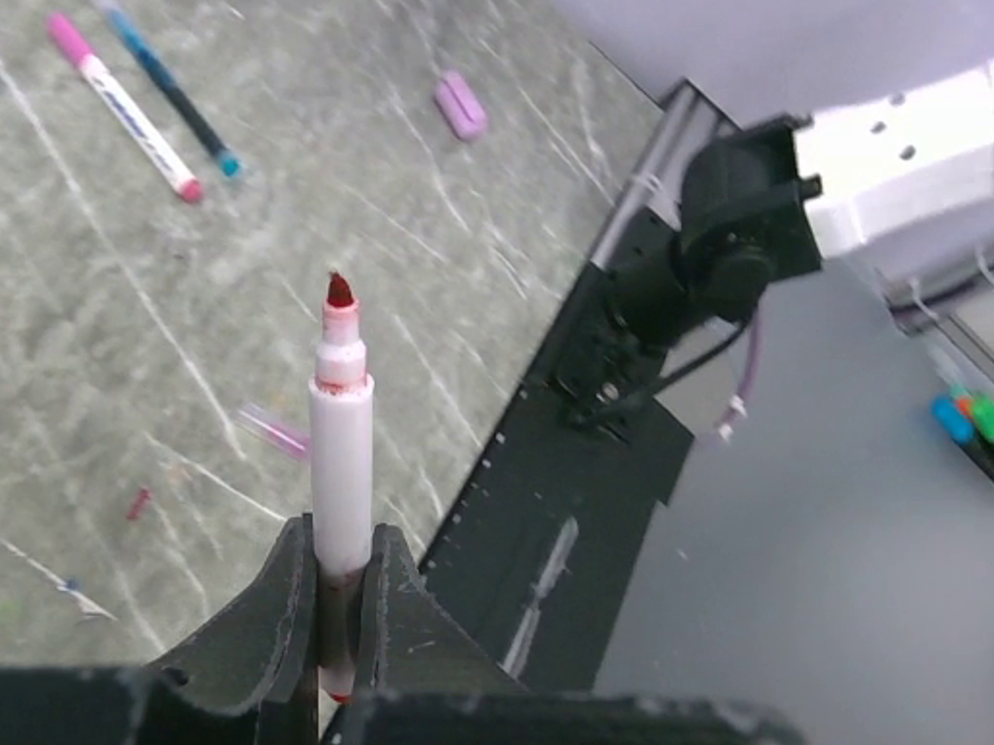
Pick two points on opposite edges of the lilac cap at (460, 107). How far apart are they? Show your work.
Physical span ≈ 4.7 cm
Opposite edges: (442, 77), (478, 136)
Span in pixels = √((478 - 442)² + (136 - 77)²) = 69 px
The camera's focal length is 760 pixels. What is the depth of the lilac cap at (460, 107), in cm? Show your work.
Distance from the camera = focal length × physical span / span in pixels = 760 × 4.7 / 69 = 51.8 cm
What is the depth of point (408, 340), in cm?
44.2
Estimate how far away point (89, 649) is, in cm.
31.4
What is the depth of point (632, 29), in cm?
66.5
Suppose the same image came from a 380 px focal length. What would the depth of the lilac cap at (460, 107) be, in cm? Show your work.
Distance from the camera = focal length × physical span / span in pixels = 380 × 4.7 / 69 = 25.9 cm
